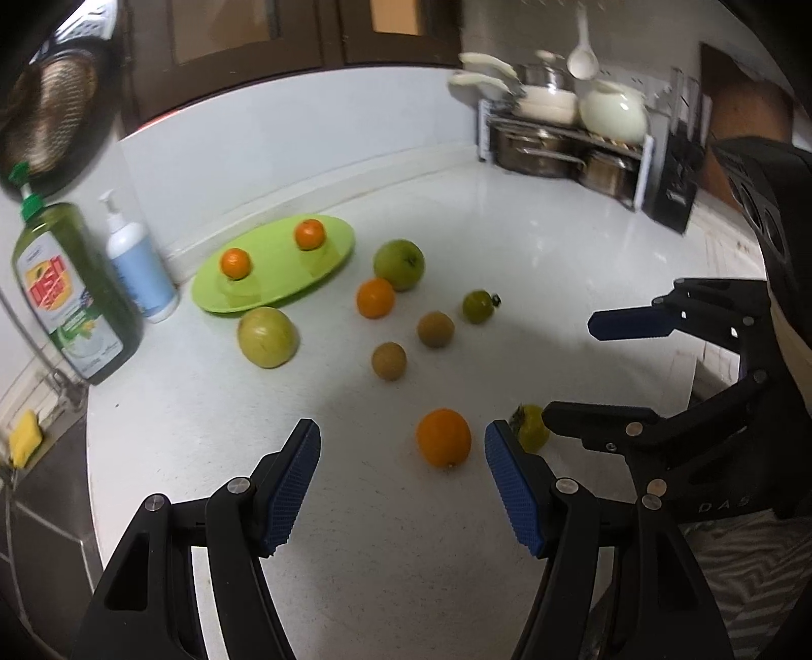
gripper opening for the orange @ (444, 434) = 1.2 inches
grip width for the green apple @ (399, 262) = 1.9 inches
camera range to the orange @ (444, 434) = 6.7 inches
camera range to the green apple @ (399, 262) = 11.0 inches
